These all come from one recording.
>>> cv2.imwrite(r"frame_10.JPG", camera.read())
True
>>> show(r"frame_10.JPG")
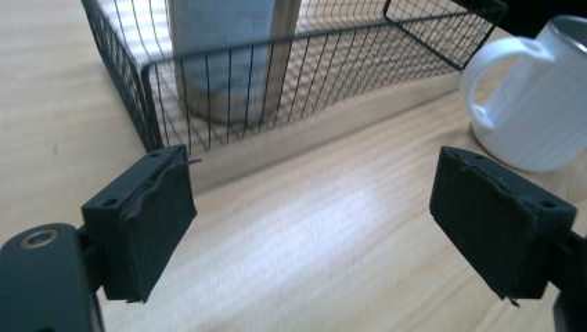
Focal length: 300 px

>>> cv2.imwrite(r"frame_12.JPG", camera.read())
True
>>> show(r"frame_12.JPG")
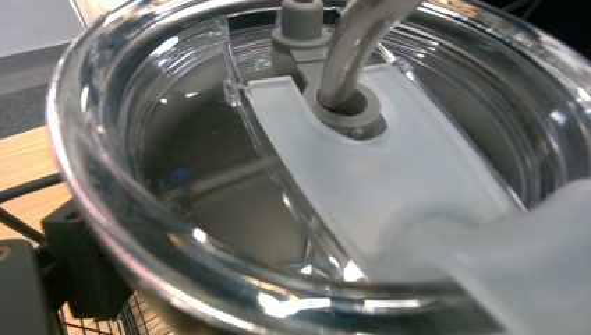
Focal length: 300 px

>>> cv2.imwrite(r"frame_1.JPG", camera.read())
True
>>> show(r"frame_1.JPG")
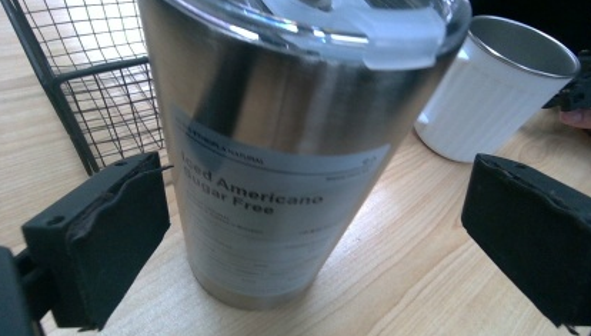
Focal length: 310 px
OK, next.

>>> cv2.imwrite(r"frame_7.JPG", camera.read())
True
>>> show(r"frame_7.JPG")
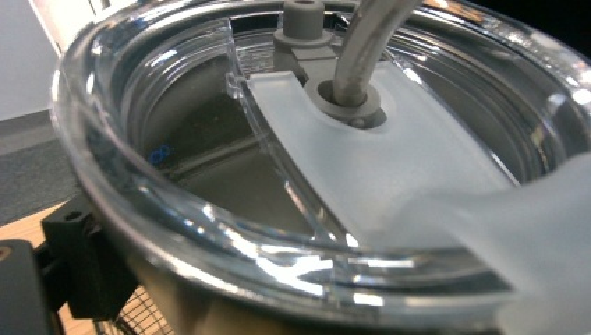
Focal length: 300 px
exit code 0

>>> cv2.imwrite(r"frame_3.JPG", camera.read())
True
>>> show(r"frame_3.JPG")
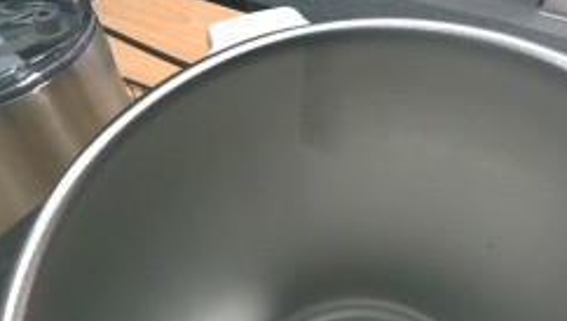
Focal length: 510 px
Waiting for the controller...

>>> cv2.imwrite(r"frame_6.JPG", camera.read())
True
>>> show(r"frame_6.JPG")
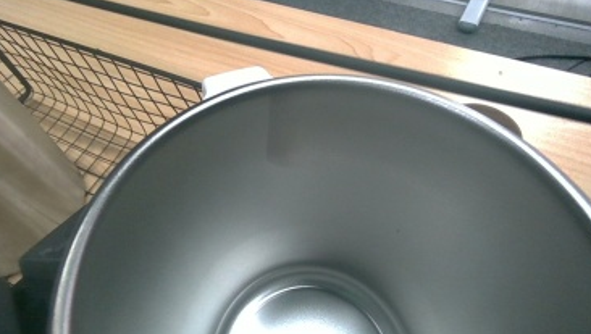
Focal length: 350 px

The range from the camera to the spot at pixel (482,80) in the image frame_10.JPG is 36.2 cm.
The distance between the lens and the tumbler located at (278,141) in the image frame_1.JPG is 7.2 cm.
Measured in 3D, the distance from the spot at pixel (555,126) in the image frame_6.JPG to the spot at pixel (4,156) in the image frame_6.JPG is 32.3 cm.
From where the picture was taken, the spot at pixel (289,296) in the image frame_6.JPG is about 11.4 cm away.
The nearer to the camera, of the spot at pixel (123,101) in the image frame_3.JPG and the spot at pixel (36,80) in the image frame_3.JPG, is the spot at pixel (36,80) in the image frame_3.JPG.
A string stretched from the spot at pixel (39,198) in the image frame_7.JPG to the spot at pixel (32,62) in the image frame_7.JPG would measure 60.4 cm.
